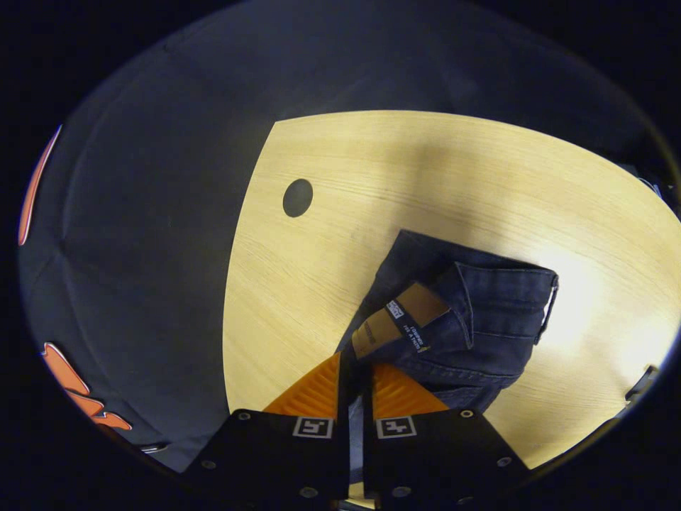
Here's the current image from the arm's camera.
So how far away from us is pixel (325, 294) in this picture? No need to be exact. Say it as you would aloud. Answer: Twenty-nine centimetres.
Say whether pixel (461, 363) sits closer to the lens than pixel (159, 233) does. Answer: Yep.
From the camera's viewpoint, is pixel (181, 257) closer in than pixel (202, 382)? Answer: Yep.
